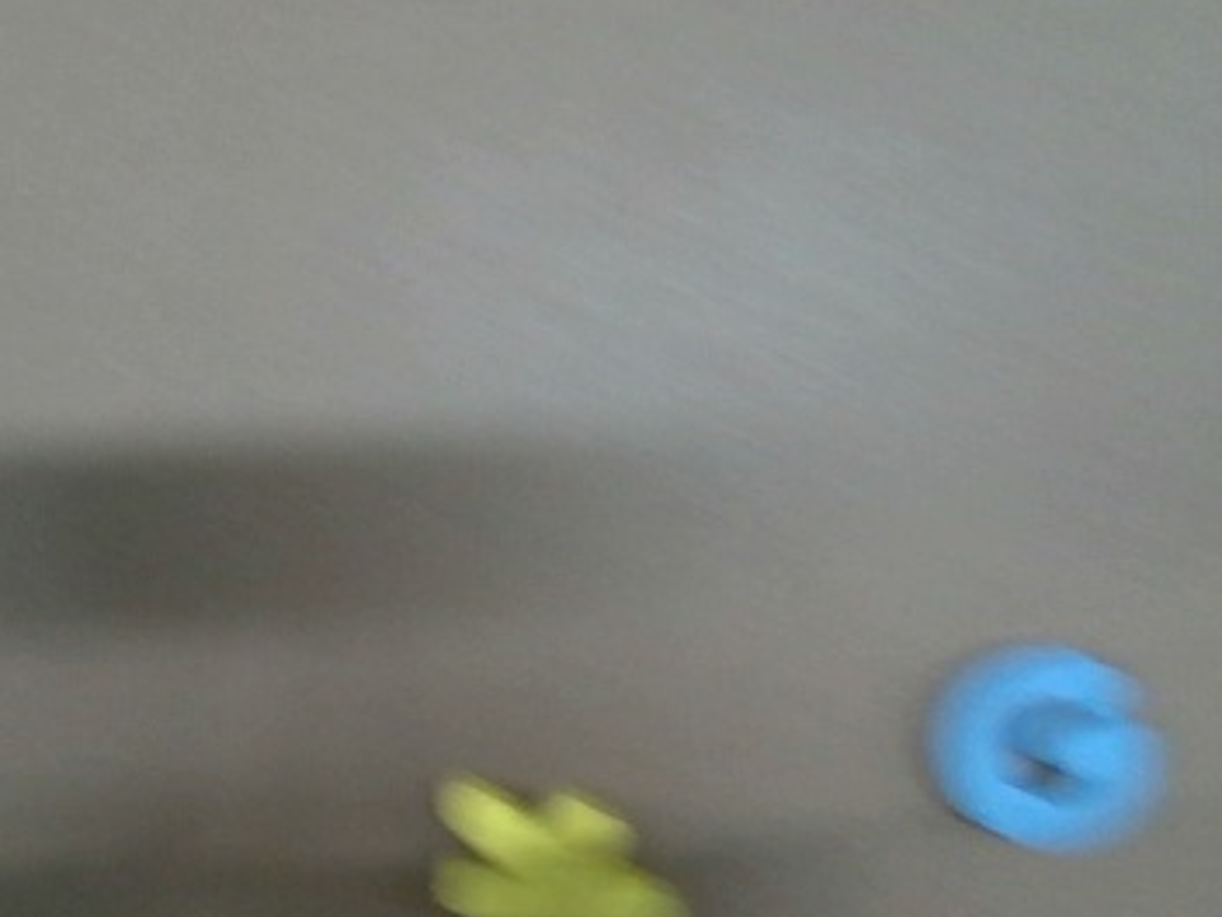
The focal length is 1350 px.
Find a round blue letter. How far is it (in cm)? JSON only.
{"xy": [1050, 745], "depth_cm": 22.0}
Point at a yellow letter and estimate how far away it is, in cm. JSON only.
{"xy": [557, 863], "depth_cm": 21.4}
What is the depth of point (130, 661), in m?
0.216
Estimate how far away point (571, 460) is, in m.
0.216
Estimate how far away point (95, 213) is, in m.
0.210
